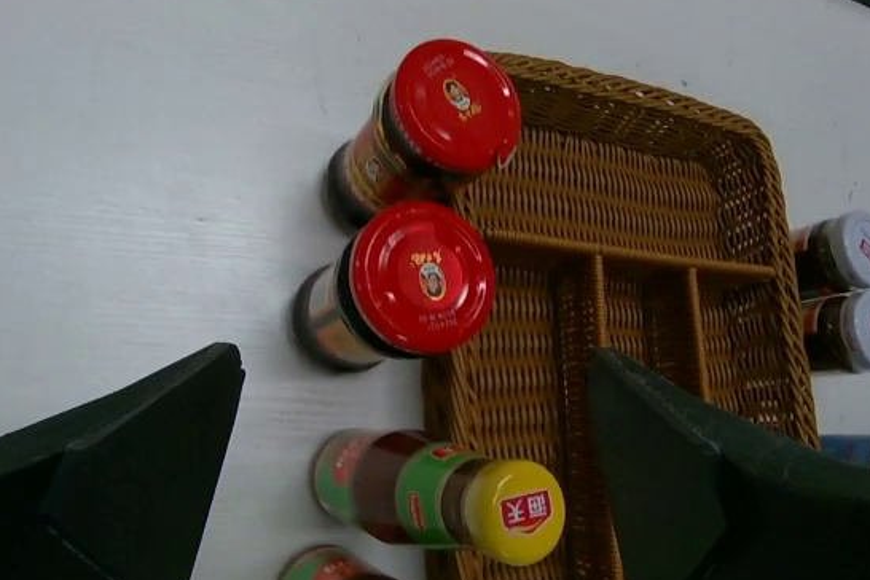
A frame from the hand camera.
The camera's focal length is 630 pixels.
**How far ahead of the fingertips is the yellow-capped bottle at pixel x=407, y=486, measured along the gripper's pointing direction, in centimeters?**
1.3 centimeters.

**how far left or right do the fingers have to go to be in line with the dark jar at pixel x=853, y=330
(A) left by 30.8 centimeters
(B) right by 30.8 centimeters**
(B)

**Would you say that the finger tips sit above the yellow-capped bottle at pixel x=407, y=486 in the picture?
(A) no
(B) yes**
(B)

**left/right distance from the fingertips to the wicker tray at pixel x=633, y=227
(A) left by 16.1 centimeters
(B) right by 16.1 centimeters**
(B)

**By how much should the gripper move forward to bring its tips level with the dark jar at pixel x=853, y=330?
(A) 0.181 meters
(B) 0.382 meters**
(A)

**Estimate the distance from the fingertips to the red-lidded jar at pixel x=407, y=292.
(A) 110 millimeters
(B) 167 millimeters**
(A)

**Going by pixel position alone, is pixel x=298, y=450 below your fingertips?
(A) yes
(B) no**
(A)

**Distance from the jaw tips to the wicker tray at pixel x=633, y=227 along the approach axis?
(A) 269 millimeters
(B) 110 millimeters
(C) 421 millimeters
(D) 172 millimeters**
(A)

